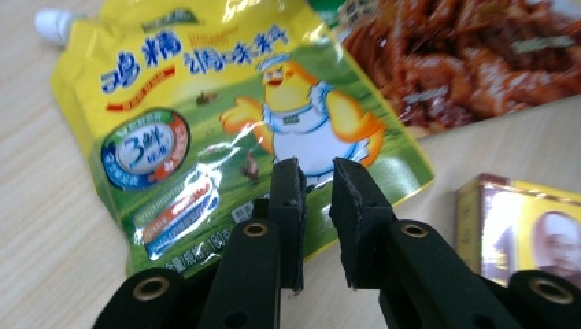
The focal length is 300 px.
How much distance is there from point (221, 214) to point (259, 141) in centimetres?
3.5

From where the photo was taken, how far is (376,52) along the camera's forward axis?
0.564ft

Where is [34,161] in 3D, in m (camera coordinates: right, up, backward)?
(-0.133, 0.002, -0.154)

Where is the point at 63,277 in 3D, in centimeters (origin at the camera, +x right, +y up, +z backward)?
(-10.0, -5.0, -13.0)

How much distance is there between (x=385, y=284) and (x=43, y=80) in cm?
21.5

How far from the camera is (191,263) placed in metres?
0.114

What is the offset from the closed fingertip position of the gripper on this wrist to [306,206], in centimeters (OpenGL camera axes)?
(-0.4, -0.7, 0.7)

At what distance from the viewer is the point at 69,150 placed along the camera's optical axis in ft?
0.513

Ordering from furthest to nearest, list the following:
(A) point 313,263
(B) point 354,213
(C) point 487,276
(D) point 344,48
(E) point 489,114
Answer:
(D) point 344,48 → (E) point 489,114 → (A) point 313,263 → (C) point 487,276 → (B) point 354,213

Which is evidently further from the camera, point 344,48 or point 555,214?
point 344,48

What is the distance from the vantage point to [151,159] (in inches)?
5.10

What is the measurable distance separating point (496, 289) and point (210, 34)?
17.5cm

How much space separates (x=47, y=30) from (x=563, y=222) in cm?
27.2

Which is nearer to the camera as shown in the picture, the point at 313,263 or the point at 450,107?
the point at 313,263

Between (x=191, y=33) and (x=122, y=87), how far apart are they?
4.8 cm

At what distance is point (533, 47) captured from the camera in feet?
0.564

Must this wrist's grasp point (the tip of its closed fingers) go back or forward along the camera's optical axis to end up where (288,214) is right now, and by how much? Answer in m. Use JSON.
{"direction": "back", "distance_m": 0.040}

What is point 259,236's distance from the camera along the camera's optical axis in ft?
0.223

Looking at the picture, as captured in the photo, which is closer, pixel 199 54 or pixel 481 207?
pixel 481 207

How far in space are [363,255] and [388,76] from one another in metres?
0.120

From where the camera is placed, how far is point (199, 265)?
11.4cm

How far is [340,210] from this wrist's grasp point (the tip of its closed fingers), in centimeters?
2.4

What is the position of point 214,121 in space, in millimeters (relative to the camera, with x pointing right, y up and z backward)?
(-35, 20, -135)

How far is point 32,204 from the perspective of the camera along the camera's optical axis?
0.144m

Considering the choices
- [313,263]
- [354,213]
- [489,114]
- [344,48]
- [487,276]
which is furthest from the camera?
[344,48]

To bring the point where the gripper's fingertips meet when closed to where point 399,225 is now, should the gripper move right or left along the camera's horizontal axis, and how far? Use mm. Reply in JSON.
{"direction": "right", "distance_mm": 17}

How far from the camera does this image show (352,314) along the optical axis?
12.3 cm
